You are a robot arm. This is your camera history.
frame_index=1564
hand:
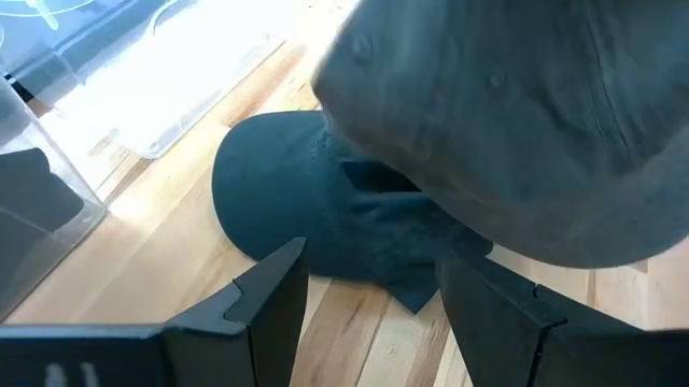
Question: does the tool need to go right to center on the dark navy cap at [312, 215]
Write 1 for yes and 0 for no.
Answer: 0

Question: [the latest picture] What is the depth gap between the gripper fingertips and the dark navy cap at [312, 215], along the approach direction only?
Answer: 4.9 inches

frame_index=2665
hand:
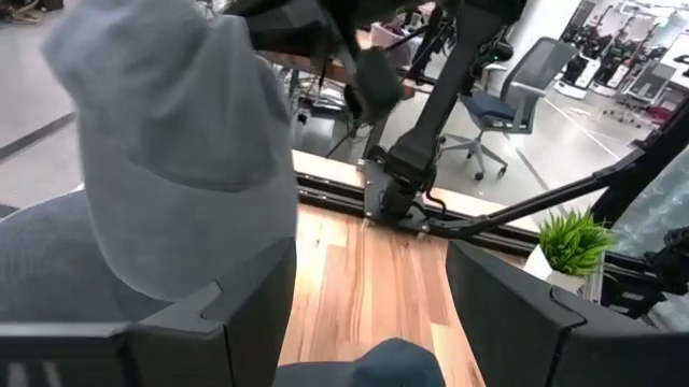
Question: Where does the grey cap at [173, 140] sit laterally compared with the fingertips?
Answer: 4.4 inches left

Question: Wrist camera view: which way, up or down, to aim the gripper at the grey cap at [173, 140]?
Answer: up

